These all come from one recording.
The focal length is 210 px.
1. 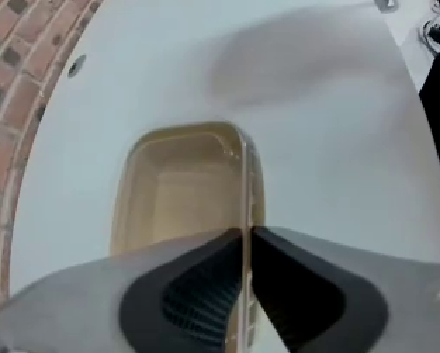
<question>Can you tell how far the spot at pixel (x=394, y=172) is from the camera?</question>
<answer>13.4 centimeters</answer>
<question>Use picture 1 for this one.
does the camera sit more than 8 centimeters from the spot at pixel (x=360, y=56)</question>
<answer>Yes</answer>
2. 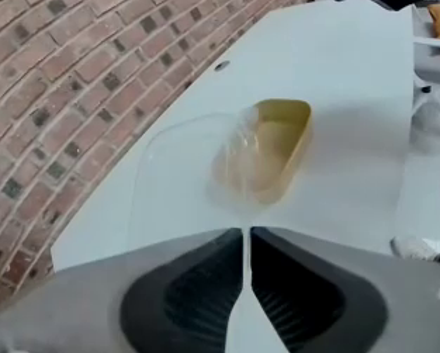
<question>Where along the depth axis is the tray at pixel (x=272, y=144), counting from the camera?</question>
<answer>33.3 centimeters</answer>
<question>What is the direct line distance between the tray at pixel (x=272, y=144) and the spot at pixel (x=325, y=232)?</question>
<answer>16.2 centimeters</answer>
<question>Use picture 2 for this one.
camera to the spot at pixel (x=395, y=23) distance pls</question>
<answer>33.7 centimeters</answer>
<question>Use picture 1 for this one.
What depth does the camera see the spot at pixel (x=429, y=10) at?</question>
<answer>60.3 centimeters</answer>
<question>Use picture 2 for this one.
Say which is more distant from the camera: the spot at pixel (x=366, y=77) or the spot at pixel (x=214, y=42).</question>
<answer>The spot at pixel (x=214, y=42)</answer>
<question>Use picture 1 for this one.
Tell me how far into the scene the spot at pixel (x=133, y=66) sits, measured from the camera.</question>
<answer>28.6 centimeters</answer>
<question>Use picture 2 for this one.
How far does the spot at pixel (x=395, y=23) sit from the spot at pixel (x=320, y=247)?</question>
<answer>62.4 centimeters</answer>
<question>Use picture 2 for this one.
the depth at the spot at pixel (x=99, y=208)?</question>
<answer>49.4 centimeters</answer>
